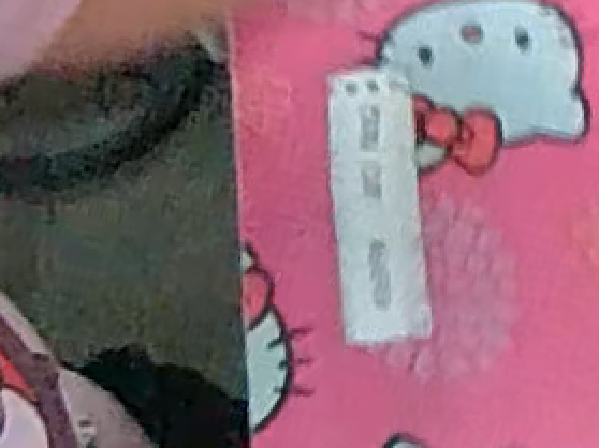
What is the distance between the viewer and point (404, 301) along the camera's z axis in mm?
434

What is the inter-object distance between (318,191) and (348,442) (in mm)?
96

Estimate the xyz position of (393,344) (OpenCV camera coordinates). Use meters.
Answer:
(0.034, 0.042, 0.429)

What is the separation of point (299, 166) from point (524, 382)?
0.385ft

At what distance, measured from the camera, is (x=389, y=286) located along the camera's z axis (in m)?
0.437

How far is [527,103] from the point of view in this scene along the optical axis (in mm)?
456

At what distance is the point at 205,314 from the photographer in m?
0.506

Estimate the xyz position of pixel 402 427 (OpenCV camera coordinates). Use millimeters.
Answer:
(36, 70, 418)

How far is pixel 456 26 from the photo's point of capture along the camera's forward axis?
0.470m

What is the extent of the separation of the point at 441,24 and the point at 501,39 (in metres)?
0.024

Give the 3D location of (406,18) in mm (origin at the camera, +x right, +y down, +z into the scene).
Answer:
(42, -81, 474)

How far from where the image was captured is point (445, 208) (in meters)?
0.443

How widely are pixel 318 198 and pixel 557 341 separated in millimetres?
103

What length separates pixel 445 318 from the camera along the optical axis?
430 millimetres

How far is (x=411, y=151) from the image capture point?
1.494 ft

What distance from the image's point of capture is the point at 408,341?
0.428m
